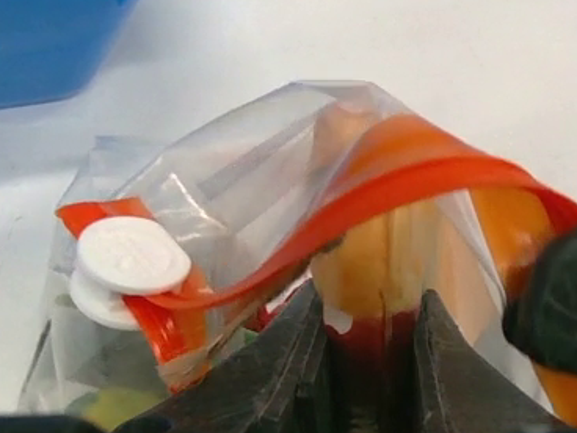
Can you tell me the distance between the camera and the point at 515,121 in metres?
0.488

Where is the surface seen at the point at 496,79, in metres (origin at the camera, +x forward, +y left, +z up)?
(0.502, -0.159, 0.105)

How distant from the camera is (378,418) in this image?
0.122 m

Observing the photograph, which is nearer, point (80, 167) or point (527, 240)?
point (527, 240)

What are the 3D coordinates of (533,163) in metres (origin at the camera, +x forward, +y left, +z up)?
(0.476, -0.180, 0.039)

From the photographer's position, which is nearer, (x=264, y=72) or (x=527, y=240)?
(x=527, y=240)

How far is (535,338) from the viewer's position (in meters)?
0.065

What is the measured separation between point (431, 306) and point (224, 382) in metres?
0.045

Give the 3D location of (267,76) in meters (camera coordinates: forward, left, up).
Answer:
(0.415, 0.011, 0.084)

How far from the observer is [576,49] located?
564mm

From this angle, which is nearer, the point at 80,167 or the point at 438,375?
the point at 438,375

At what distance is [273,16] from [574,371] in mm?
403

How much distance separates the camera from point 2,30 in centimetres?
27.8

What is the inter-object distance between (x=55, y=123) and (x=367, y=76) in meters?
0.196

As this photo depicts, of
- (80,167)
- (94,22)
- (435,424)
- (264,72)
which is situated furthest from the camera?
(264,72)

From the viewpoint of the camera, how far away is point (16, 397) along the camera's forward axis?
11.47 inches

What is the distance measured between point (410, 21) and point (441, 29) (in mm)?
28

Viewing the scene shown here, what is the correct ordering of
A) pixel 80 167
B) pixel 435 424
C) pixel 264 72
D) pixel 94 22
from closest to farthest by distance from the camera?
pixel 435 424 < pixel 94 22 < pixel 80 167 < pixel 264 72

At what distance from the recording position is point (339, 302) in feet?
0.396

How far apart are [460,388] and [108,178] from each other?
287 mm

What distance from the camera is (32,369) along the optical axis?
0.978 ft

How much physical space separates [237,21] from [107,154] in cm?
12.9

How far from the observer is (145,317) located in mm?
145
